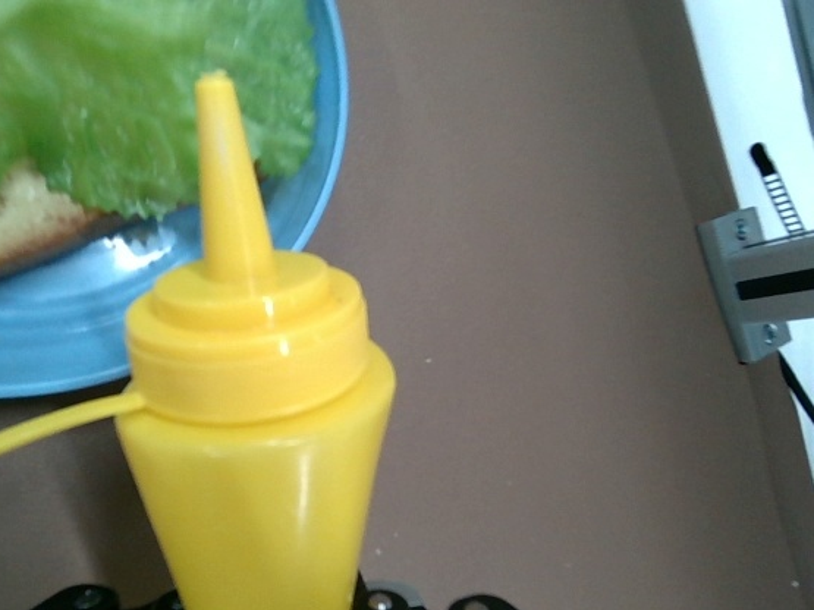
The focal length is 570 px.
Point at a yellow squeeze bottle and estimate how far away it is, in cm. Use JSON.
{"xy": [264, 381], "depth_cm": 7.7}
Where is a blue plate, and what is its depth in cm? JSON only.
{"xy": [37, 333], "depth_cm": 15.8}
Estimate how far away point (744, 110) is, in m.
0.34
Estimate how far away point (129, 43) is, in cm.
14.0
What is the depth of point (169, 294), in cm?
8.1
